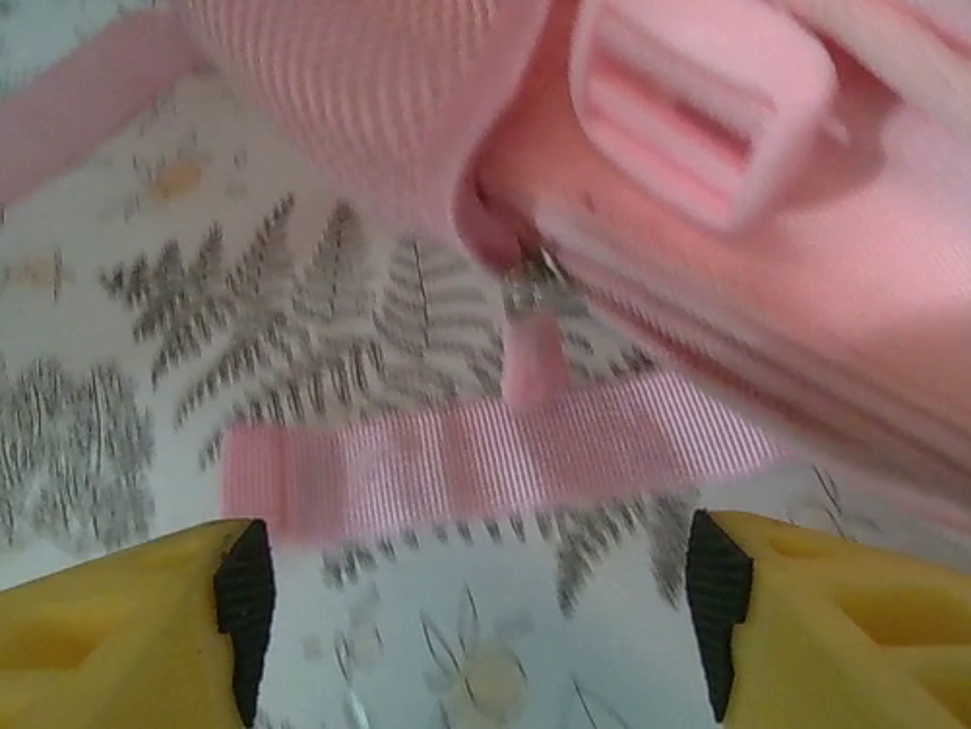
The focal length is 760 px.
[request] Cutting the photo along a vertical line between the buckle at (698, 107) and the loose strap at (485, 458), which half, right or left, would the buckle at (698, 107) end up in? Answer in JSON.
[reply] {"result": "right"}
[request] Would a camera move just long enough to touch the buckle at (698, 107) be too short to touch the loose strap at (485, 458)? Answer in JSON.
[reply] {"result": "yes"}
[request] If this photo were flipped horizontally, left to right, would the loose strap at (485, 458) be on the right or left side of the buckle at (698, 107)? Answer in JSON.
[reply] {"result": "right"}
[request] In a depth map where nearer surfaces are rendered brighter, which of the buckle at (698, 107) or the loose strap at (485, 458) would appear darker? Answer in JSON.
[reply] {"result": "the loose strap"}
